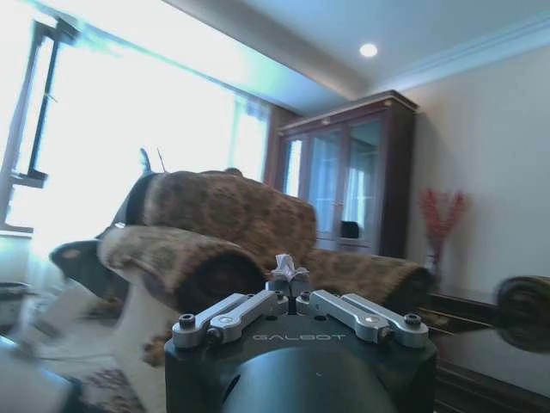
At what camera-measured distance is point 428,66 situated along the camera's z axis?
2940mm

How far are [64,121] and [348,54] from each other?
2.523 metres

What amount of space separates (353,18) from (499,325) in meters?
2.286

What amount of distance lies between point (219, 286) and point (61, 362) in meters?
1.122

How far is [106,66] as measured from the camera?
9.591ft

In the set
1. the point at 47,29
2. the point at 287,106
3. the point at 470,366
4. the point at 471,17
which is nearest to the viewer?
the point at 470,366

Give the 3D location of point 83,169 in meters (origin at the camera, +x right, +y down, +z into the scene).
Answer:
(-1.575, -0.335, 2.807)

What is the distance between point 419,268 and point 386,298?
24.7cm

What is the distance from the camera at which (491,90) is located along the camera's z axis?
8.214 feet

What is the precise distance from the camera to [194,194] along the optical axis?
1439 millimetres

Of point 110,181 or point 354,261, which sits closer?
point 354,261

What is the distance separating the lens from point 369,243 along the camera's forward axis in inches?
106.04

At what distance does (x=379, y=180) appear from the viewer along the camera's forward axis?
2.718 meters

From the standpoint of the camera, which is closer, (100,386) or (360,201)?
(100,386)

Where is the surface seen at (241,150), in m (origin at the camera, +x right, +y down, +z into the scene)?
(-0.328, -0.650, 3.719)

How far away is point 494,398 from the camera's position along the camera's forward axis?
0.516 metres

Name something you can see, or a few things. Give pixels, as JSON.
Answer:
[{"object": "foil wad", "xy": [287, 274]}]

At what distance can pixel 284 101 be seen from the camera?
12.511ft
